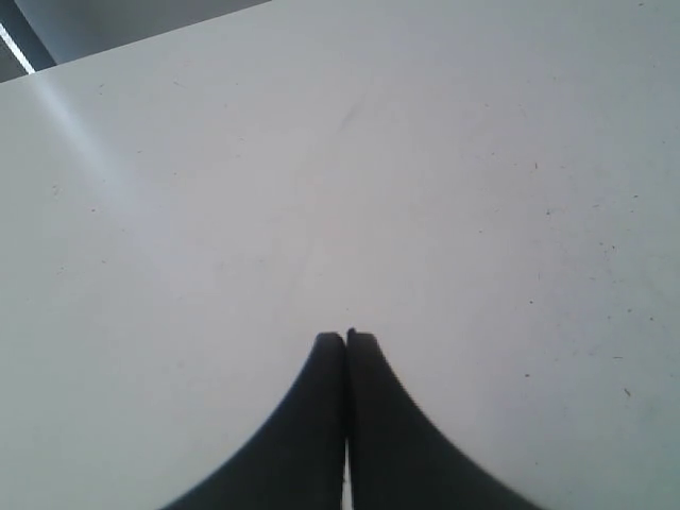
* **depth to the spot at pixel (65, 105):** 58.4 centimeters
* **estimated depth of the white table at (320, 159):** 39.7 centimeters
